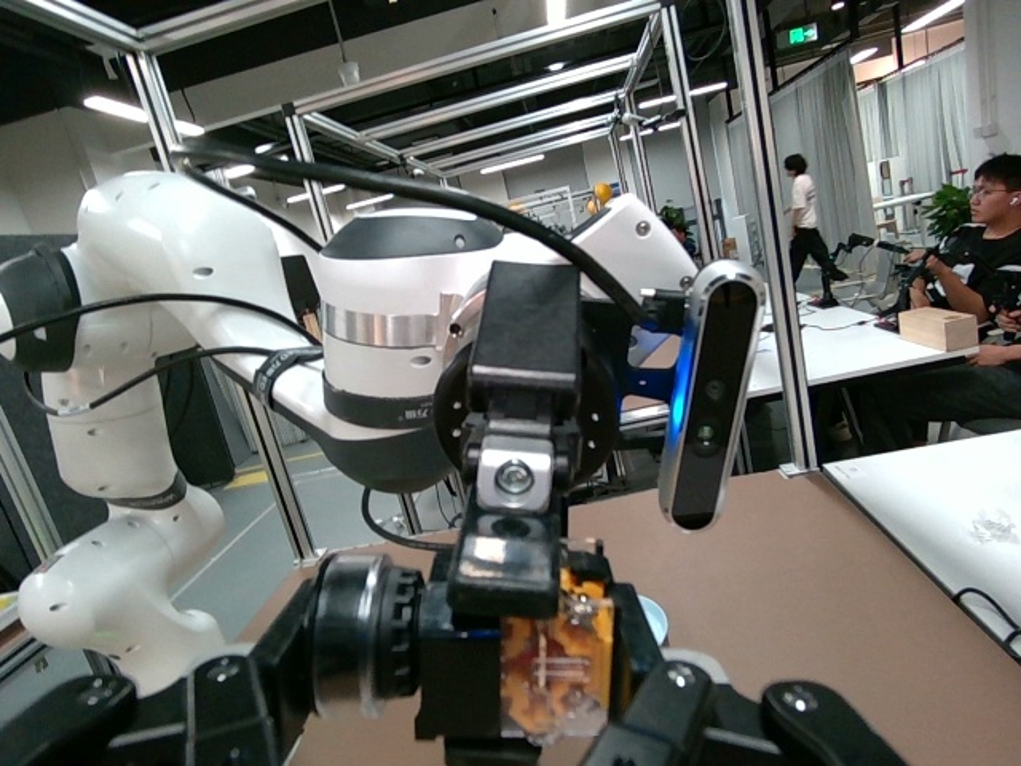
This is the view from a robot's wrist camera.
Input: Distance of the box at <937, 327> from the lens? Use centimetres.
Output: 203.9
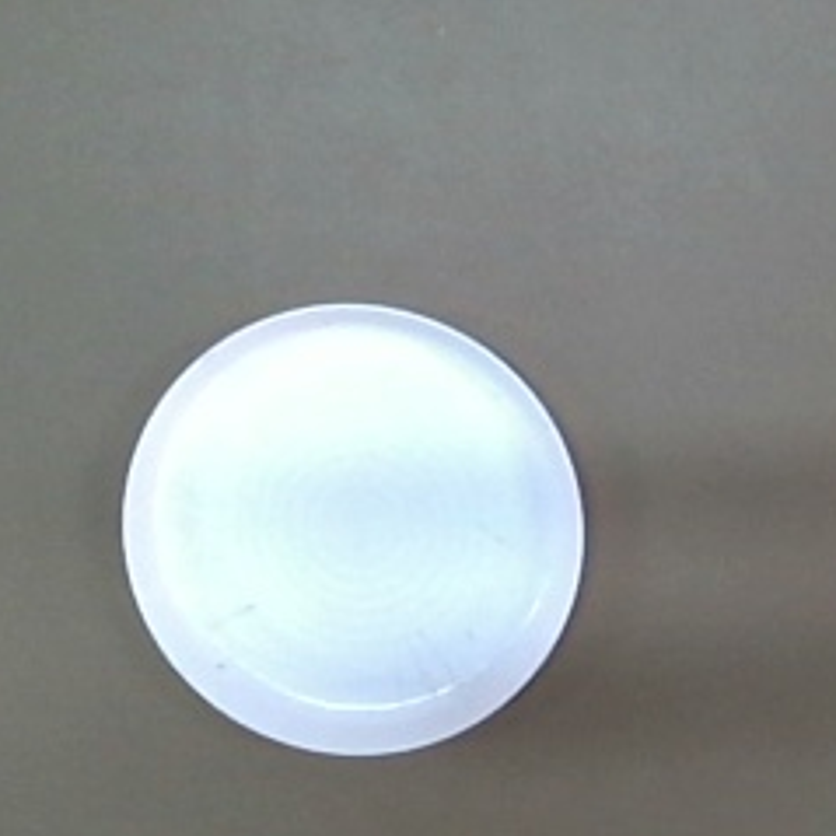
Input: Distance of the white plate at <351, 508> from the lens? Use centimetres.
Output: 55.8
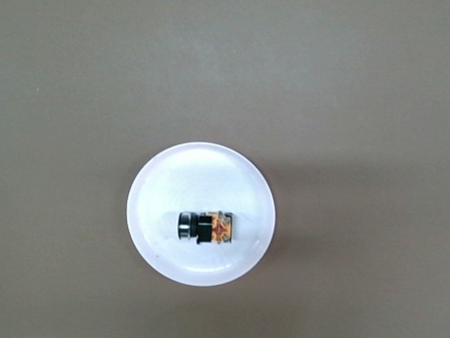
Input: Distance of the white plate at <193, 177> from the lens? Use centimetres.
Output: 48.7
